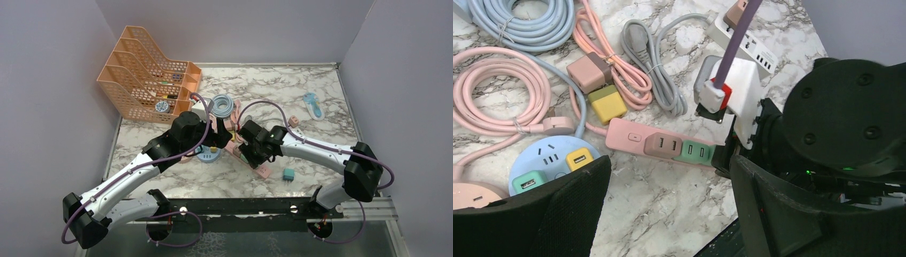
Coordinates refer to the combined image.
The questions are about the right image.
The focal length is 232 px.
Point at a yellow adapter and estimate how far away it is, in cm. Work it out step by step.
Location: (580, 158)
Opposite edges: (568, 164), (590, 153)
Size in the image = sqrt((590 - 568)^2 + (164 - 153)^2) = 25 px
Physical size: about 2.6 cm
Depth = focal length * physical size / size in the image = 232 * 2.6 / 25 = 24.1 cm
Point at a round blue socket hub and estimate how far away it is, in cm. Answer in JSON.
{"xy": [549, 156], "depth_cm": 28.2}
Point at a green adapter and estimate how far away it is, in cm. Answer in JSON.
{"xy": [528, 182], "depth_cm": 23.0}
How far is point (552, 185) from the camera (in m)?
0.094
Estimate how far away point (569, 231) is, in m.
0.093
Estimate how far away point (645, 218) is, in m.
0.345
